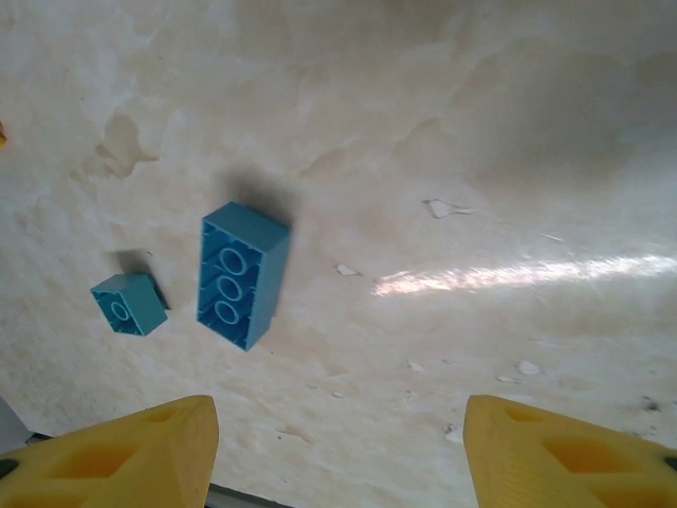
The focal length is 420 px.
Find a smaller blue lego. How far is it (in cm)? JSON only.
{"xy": [128, 298], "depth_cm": 23.3}
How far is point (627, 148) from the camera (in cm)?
11.3
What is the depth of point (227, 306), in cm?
20.1
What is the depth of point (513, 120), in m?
0.122
